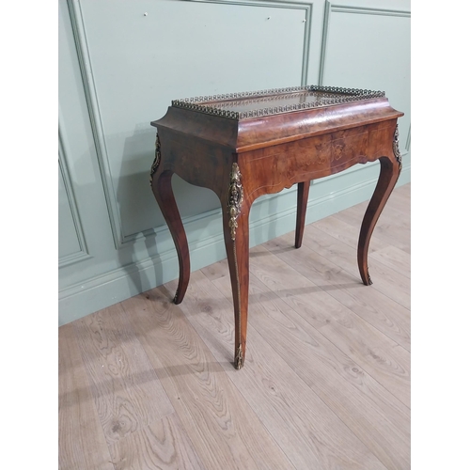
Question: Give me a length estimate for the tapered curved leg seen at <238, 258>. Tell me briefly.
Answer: Probably 0.54 m.

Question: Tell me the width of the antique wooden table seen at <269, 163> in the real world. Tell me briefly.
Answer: I'd say 0.71 m.

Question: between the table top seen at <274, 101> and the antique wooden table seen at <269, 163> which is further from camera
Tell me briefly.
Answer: It would be the table top.

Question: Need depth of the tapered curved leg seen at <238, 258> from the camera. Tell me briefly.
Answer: 1.43 m from the camera.

